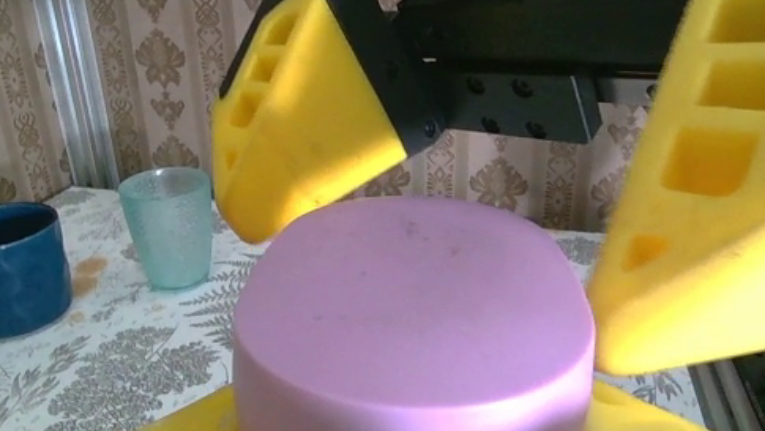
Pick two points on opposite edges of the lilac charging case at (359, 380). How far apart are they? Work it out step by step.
Real size ≈ 3.6 cm
Edges: (235, 380), (590, 380)
Apparent size = 590 - 235 = 355 px
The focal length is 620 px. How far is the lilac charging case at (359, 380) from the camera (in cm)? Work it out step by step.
Depth = focal length × real size / apparent size = 620 × 3.6 / 355 = 6.3 cm
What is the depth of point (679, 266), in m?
0.08
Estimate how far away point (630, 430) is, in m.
0.07
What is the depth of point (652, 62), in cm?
14.0
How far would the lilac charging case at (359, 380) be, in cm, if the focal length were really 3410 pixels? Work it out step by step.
Depth = focal length × real size / apparent size = 3410 × 3.6 / 355 = 34.6 cm
